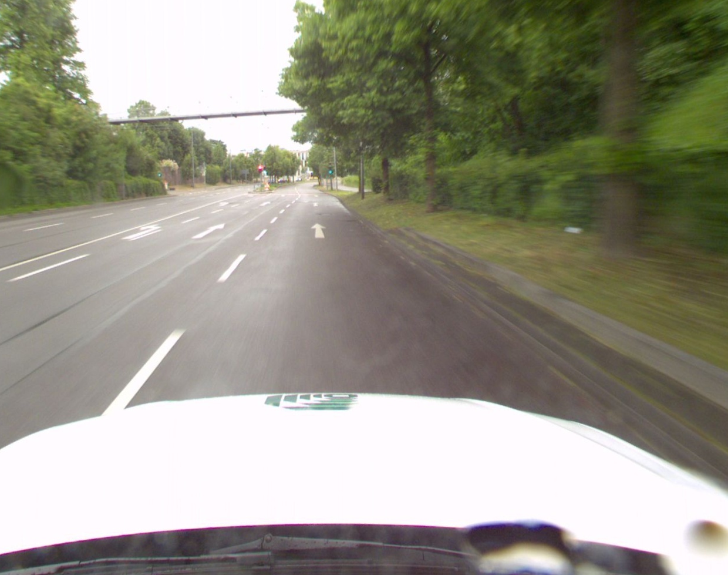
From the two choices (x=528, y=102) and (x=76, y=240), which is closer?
(x=76, y=240)

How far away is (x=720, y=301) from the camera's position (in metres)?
5.22

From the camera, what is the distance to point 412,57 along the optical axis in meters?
16.2

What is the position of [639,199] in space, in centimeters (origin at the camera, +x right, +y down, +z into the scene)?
(355, -117, 779)

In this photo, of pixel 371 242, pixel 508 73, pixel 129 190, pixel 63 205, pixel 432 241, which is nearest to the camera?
pixel 432 241

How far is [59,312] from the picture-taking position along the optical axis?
666cm

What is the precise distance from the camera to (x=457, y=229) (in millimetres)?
12689

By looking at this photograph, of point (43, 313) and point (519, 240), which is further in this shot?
point (519, 240)

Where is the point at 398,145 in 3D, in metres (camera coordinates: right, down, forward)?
(1.32, -5.70, 22.79)

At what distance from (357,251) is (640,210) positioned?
6.50 meters

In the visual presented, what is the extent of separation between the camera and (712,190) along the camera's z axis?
6301 millimetres

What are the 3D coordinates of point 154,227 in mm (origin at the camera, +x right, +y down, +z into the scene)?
(-7273, -2017, 18891)

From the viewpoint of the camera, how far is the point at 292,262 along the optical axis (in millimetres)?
10713

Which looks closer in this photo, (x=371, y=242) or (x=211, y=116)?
(x=371, y=242)

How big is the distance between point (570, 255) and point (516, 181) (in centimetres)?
422

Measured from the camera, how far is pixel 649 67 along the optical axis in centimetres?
1855

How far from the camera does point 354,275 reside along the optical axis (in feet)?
31.0

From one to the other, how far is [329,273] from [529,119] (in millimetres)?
19759

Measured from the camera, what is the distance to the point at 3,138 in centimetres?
2246

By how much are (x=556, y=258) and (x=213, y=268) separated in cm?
564

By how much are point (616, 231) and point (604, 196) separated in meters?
0.41

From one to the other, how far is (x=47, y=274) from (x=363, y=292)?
17.9 ft

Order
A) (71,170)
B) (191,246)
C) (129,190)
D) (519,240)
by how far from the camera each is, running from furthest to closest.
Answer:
(129,190)
(71,170)
(191,246)
(519,240)
